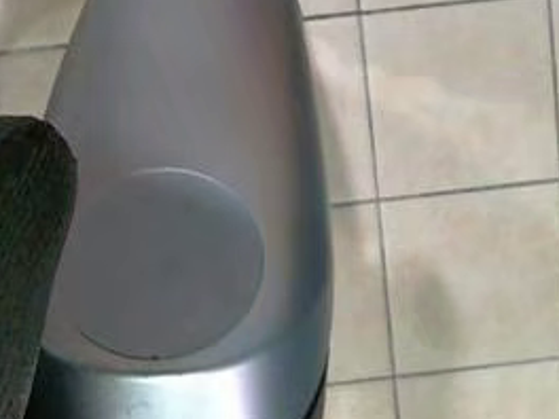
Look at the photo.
Find the real distance, not the image one, between the surface at column 382, row 248 and the surface at column 1, row 405. Measure in meters. A rough figure will do.
About 0.72 m.
How far does the camera sit from the surface at column 382, row 248? Measure in meters. A rough figure will do.
Close to 0.79 m.
Calculate the distance from the surface at column 130, row 337 to the surface at column 331, row 34. Measure in meters. A rough figure will do.
About 0.58 m.
What depth would a depth sensor at the camera report for the surface at column 331, row 34? Measure in meters. A rough figure will do.
Approximately 0.73 m.
The surface at column 452, row 293 or the surface at column 73, row 176, farther from camera?
Probably the surface at column 452, row 293.
